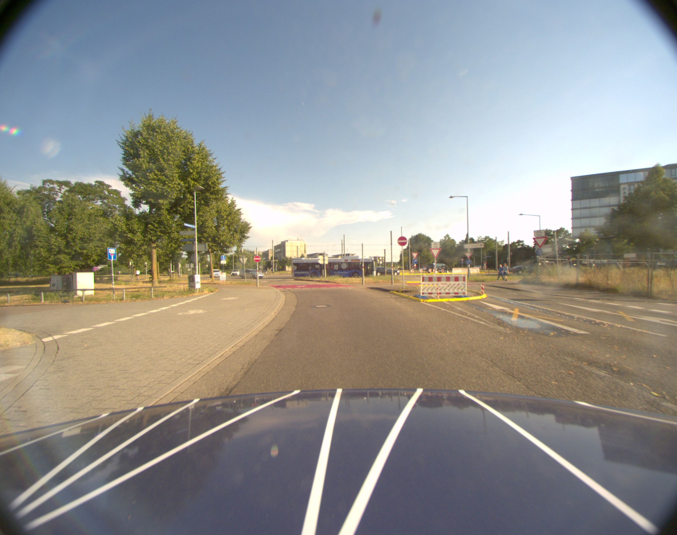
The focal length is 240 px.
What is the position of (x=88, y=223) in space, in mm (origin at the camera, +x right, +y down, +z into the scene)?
(-27380, -5123, 25925)

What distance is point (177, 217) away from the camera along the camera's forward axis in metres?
18.6

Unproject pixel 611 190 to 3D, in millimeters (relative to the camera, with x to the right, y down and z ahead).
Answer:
(81316, -23826, 71052)

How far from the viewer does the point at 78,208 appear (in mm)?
25420

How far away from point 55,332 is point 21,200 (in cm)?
2966

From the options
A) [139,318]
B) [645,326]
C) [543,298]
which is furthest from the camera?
[543,298]

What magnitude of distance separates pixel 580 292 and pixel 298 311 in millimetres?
14972

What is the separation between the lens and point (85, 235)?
24.7 metres

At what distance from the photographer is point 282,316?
844cm

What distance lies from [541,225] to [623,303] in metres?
36.0

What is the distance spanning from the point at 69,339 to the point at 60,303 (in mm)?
10423

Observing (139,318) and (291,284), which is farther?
(291,284)

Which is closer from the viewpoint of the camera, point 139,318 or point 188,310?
point 139,318

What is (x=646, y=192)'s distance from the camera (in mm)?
31690

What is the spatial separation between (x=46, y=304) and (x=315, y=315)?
15.1 m

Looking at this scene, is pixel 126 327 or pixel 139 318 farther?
pixel 139 318

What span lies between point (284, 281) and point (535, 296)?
78.9 feet

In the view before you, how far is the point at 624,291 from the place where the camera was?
11545 mm

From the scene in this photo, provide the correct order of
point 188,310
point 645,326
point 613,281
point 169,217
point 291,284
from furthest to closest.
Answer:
point 291,284 > point 169,217 > point 613,281 > point 188,310 > point 645,326

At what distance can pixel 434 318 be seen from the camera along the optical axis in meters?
7.77

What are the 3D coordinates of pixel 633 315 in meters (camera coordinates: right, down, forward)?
(9.72, 1.51, 7.86)

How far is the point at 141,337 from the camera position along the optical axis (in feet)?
19.8

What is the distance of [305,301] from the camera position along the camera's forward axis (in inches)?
467
